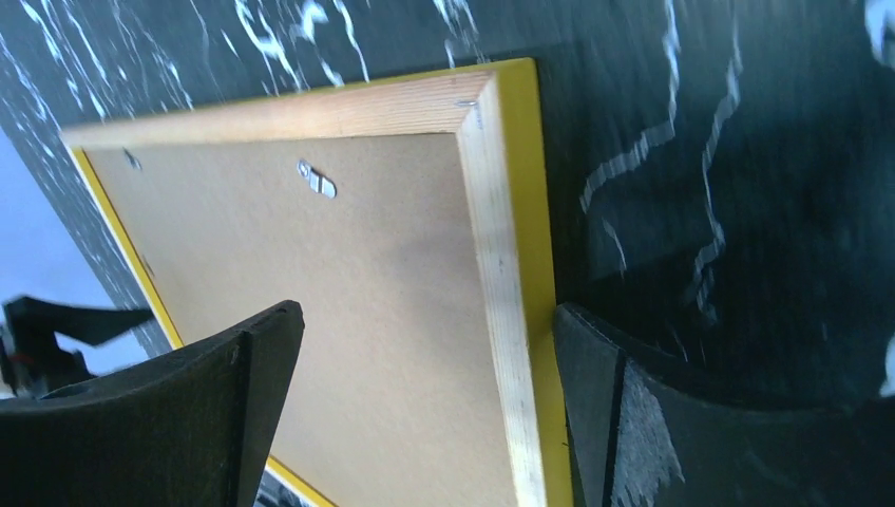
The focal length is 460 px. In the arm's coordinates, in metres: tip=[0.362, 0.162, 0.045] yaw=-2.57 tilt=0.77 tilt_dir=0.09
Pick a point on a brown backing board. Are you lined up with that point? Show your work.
Brown backing board: at (393, 438)
Going straight down, the gripper lands at: (469, 279)
Offset right in the picture ≈ -0.054 m
Offset up in the picture ≈ -0.136 m
Picture right, in the arm's axes = (cos(yaw), sin(yaw)) = (cos(-2.57), sin(-2.57)) = (-0.841, -0.541)
Picture up, in the arm's axes = (-sin(yaw), cos(yaw)) = (0.541, -0.841)
Move = offset right × picture right + offset up × picture up = -0.054 × (-0.841, -0.541) + (-0.136) × (0.541, -0.841) = (-0.028, 0.144) m
Target = tip + move = (0.362, 0.162) + (-0.028, 0.144) = (0.334, 0.306) m
Distance to move = √((-0.028)² + 0.144²) = 0.147 m
Lined up (within 0.02 m)? 0.147 ≥ 0.02, so no
